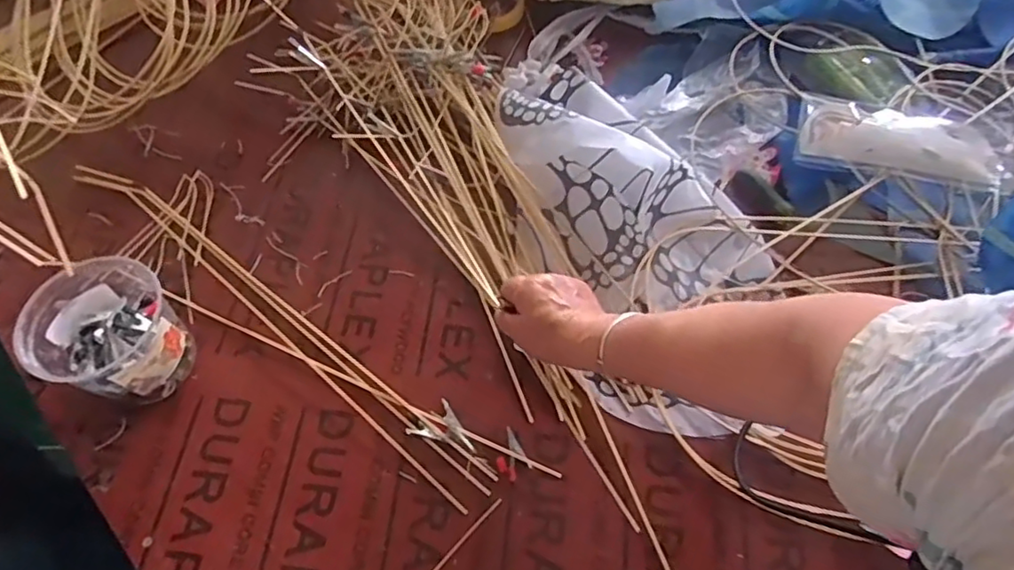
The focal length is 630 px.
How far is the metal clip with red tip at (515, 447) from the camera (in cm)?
57.8
